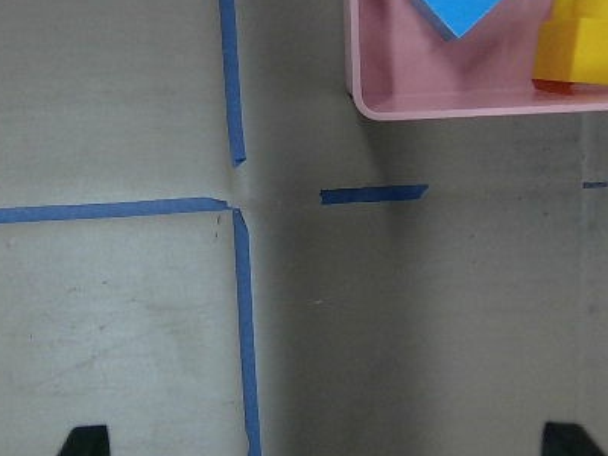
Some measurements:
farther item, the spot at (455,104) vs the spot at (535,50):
spot at (535,50)
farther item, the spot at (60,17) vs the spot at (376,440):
spot at (376,440)
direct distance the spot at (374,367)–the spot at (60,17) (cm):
32.3
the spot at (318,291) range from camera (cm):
49.8
